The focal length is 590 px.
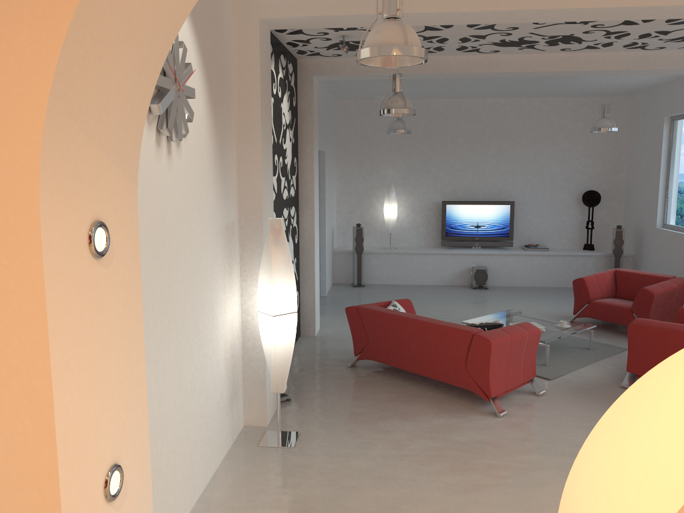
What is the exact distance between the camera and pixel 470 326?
537cm

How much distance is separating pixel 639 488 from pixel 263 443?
3.62m

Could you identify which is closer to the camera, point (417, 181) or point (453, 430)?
point (453, 430)

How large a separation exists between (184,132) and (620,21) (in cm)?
426

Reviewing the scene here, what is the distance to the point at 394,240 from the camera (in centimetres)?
1179

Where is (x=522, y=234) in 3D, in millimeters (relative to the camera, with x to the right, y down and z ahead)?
(3513, -422, 11516)

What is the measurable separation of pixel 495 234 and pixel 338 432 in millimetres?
7343

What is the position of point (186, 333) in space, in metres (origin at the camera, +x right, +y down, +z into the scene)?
(-0.96, 0.47, 3.64)

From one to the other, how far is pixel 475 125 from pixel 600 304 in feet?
15.5

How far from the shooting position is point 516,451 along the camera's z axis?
179 inches

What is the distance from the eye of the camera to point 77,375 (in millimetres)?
1500

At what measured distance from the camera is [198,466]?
12.7ft

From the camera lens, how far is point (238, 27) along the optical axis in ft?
15.0

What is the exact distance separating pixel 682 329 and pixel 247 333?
156 inches

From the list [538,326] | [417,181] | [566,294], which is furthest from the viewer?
[417,181]

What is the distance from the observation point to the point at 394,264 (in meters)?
11.3

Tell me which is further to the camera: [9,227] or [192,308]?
[192,308]

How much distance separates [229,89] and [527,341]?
3465 mm

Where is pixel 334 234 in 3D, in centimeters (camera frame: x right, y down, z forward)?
(-15, -43, 1150)

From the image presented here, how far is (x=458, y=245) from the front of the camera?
37.5 feet

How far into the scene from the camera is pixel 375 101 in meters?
11.4

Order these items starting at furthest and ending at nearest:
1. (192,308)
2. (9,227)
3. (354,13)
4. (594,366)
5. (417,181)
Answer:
(417,181)
(594,366)
(354,13)
(192,308)
(9,227)

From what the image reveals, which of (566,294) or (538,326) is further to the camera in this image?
(566,294)
